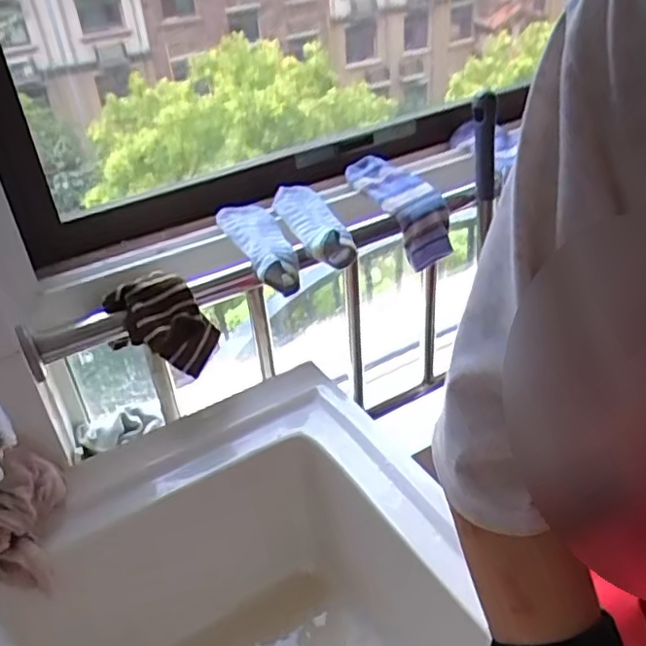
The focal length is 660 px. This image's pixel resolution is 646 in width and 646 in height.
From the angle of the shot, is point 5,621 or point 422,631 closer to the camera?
point 5,621

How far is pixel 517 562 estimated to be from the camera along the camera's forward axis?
338 millimetres

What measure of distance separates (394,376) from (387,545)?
0.449m

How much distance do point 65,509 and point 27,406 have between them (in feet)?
0.336

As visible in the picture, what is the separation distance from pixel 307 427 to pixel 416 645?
0.788ft

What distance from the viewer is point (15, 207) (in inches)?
25.69

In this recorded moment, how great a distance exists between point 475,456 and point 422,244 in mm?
520

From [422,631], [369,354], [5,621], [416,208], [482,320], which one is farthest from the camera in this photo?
[369,354]

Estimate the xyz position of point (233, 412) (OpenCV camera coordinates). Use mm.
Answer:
(-98, 98, 713)

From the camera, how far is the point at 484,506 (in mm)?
338

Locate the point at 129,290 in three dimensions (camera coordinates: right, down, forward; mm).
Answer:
(-198, -33, 672)

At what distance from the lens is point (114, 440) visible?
32.39 inches

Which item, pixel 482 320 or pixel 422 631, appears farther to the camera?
pixel 422 631

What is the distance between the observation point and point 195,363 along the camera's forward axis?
0.700 m

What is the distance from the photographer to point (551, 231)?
0.265 meters

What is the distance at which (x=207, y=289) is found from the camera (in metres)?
0.715

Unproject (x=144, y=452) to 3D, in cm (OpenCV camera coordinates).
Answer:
(-18.2, 13.3, 66.9)

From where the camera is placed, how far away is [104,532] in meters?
0.618

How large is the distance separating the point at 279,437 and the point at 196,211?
0.291 metres

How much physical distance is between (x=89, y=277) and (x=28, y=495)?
0.239 meters

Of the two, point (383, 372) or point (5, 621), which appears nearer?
point (5, 621)

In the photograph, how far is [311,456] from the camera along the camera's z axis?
0.693 meters

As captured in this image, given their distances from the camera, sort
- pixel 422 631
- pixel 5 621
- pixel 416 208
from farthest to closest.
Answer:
pixel 416 208 > pixel 422 631 > pixel 5 621
